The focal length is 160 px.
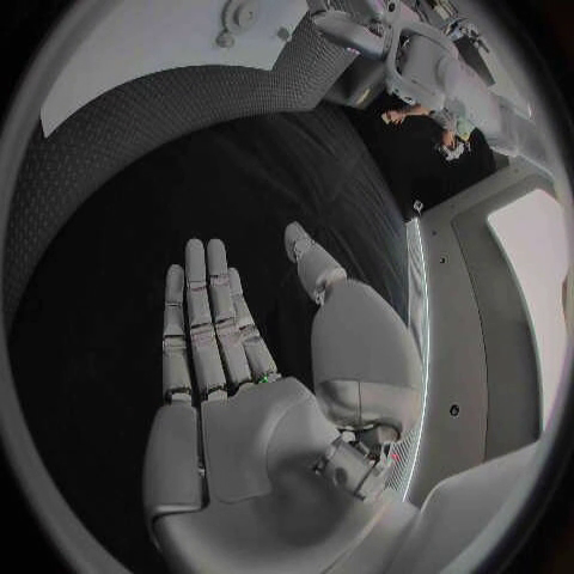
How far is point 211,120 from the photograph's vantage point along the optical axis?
244 mm

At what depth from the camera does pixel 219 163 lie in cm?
28.1

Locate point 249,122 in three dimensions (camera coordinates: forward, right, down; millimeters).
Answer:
(342, -90, -354)

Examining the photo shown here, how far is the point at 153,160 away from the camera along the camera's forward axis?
185 mm

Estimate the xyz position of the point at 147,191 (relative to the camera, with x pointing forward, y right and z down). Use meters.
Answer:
(0.182, -0.212, -0.118)

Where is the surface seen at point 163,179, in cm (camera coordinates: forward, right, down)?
(20.0, -19.8, -14.1)

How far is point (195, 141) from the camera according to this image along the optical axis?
0.240 metres

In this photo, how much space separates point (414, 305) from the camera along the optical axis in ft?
5.414

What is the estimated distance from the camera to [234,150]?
310 millimetres

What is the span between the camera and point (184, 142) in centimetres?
22.4

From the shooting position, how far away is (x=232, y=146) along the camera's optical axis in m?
0.305

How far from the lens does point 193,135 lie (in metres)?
0.235
